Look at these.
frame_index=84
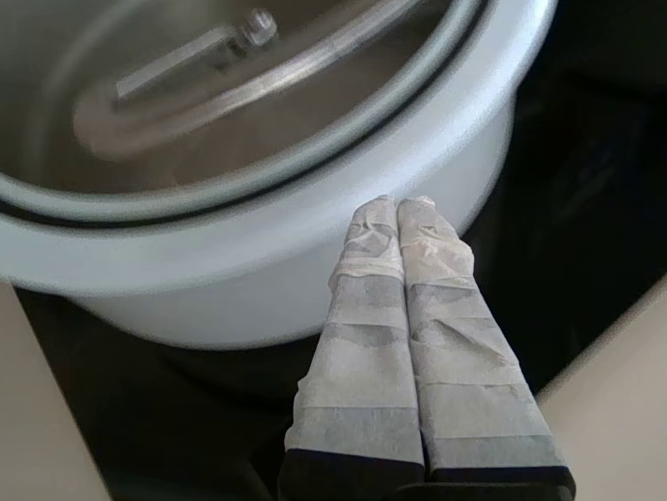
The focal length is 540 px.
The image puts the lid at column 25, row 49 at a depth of 334mm.
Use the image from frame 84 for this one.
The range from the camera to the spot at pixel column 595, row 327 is 281mm.
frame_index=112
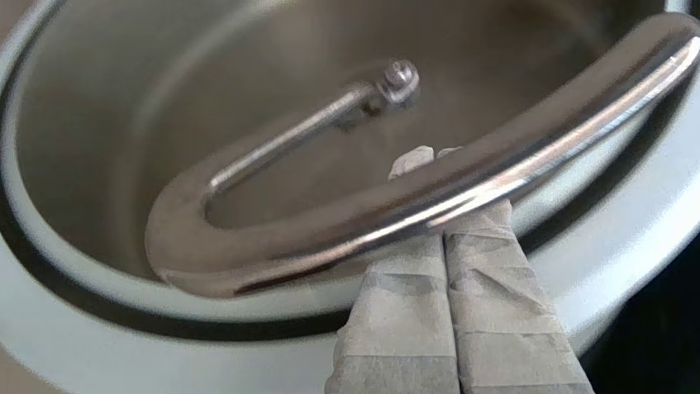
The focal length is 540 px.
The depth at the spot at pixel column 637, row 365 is 249mm.
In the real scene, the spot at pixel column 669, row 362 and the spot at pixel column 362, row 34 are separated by 260mm, point to point.
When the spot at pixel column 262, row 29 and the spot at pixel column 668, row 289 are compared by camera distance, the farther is the spot at pixel column 262, row 29.
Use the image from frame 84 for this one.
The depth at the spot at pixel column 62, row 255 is 203mm.
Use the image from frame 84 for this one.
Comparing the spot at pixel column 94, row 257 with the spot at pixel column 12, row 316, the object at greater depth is the spot at pixel column 12, row 316.
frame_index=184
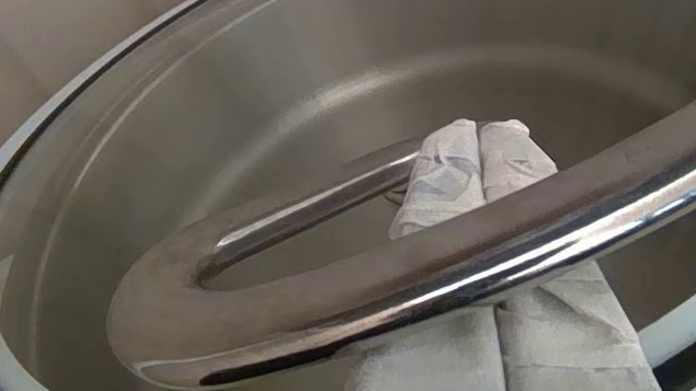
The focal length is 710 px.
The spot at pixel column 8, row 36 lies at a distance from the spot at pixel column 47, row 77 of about 31mm.
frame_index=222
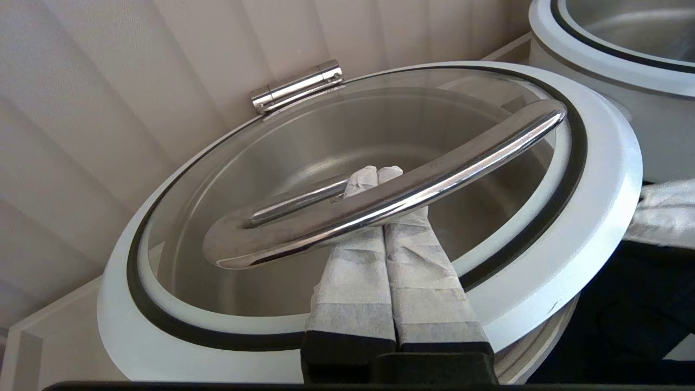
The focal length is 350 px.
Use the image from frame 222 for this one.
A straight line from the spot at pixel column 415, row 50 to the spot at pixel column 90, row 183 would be 453mm long.
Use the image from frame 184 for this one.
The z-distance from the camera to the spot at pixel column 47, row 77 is 438mm.
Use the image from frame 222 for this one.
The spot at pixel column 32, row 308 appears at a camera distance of 460mm.
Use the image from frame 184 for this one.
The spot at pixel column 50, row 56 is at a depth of 432mm.
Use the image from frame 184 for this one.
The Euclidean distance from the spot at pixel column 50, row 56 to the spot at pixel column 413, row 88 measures 217mm.
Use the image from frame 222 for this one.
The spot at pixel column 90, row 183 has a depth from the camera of 408mm.
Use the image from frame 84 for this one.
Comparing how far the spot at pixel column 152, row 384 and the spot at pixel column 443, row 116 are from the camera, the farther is the spot at pixel column 152, row 384.
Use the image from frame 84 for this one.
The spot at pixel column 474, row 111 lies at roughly 198mm from the camera.
